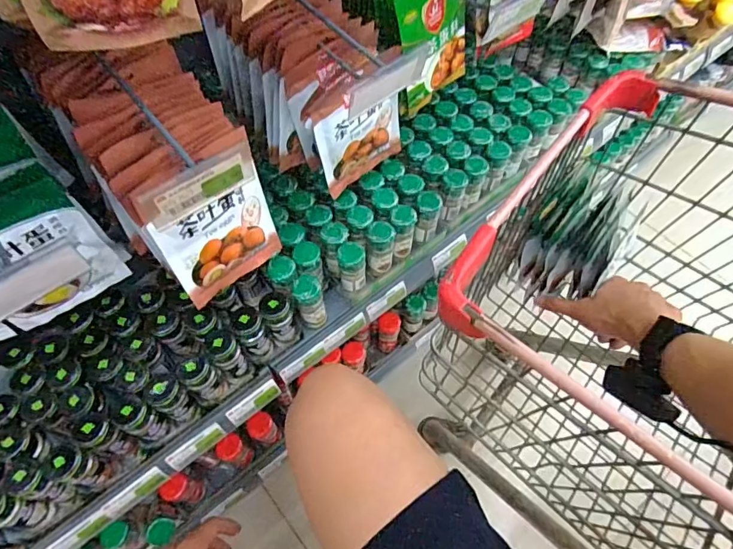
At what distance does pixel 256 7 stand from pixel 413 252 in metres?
0.454

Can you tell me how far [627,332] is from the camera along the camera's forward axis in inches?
20.13

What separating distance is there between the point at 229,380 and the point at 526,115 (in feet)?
2.099

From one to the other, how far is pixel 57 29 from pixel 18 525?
55.0cm

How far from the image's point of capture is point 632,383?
0.477 metres

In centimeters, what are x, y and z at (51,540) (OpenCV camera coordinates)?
(-39.3, 33.3, 58.0)

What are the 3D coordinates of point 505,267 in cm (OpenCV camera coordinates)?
(19.8, -1.0, 66.0)

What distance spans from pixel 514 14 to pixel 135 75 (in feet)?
1.386

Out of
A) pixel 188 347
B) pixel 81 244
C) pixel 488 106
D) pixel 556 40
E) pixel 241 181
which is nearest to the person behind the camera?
pixel 241 181

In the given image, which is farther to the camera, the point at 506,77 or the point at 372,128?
the point at 506,77

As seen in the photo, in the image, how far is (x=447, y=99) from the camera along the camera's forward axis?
2.633 ft

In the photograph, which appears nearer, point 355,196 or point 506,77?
point 355,196

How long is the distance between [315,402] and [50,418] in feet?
1.133

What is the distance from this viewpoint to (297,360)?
70.9cm

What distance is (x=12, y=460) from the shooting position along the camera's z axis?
53.6 cm

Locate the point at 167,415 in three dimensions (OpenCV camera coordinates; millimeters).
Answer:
(-257, 183, 600)

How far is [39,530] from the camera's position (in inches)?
22.68

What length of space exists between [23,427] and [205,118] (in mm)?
426

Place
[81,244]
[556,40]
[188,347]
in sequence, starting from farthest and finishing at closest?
[556,40]
[188,347]
[81,244]

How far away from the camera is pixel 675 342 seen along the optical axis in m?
0.431

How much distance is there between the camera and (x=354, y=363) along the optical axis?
2.675ft

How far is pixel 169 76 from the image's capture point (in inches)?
19.78
